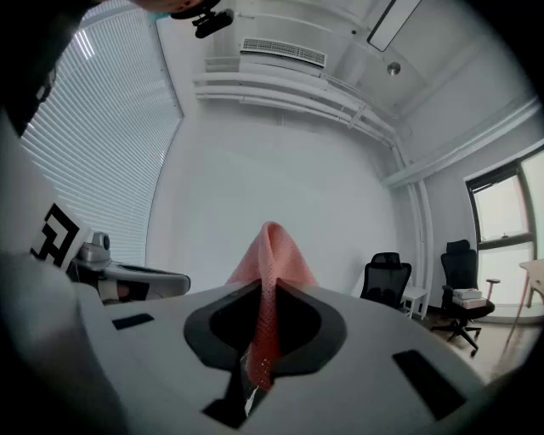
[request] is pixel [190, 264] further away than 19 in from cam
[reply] yes
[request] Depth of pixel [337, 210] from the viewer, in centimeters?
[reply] 136.4 cm or so.
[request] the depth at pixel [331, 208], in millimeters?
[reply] Pixel [331, 208] sits about 1353 mm away.
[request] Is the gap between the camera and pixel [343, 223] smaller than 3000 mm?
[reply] yes
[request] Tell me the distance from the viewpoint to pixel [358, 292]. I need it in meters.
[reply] About 1.196 m from the camera.
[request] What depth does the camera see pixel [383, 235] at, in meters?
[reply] I'd say 1.430 m.
